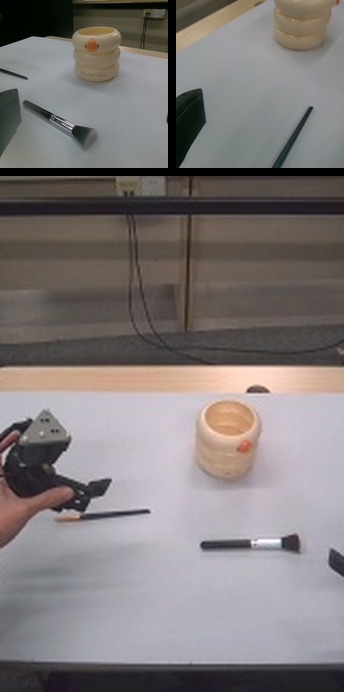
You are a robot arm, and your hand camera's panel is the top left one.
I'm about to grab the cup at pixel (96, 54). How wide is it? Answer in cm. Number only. 9.6
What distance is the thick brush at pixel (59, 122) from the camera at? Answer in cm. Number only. 22.4
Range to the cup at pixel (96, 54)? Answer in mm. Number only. 292
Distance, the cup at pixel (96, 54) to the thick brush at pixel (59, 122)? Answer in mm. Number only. 147
